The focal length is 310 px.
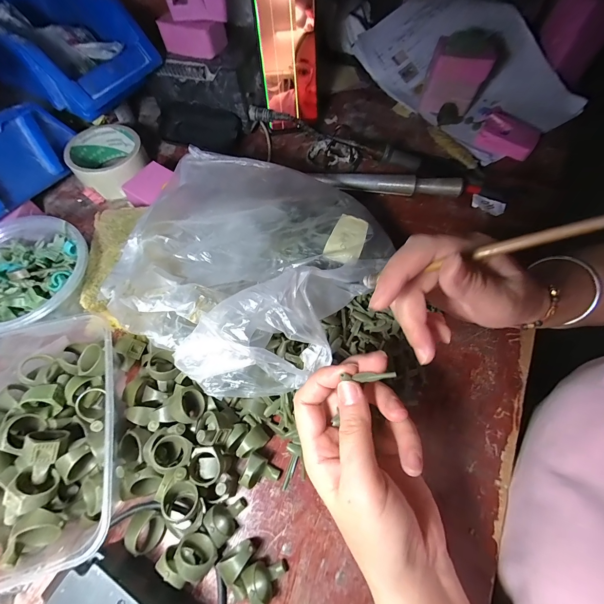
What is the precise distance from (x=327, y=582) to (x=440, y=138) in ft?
1.719

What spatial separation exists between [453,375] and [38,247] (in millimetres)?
413

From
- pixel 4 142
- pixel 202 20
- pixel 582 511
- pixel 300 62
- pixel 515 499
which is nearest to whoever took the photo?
pixel 582 511

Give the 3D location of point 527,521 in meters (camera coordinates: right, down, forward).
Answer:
(0.154, 0.150, 0.210)

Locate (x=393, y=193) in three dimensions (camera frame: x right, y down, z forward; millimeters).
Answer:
(118, -141, 397)

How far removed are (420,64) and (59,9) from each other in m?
0.501

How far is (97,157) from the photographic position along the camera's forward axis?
407mm

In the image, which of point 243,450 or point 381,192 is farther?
point 381,192

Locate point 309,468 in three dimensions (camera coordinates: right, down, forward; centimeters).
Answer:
(0.5, 10.8, 19.9)

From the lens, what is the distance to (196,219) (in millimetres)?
258

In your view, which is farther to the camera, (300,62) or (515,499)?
(300,62)

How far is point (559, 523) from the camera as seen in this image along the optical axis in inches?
7.47

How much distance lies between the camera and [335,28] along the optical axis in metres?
0.484

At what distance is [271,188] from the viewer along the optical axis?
0.977 ft

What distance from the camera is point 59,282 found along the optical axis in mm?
274

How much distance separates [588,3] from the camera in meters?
0.464

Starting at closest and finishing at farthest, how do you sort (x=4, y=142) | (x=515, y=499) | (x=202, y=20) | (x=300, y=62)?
(x=515, y=499) < (x=4, y=142) < (x=202, y=20) < (x=300, y=62)

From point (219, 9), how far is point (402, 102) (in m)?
0.293

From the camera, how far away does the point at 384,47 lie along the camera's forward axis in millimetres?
491

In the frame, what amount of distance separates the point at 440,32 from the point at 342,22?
160mm

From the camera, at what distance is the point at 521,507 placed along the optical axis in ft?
0.737

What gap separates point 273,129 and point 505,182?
324 mm

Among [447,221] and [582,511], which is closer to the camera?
[582,511]
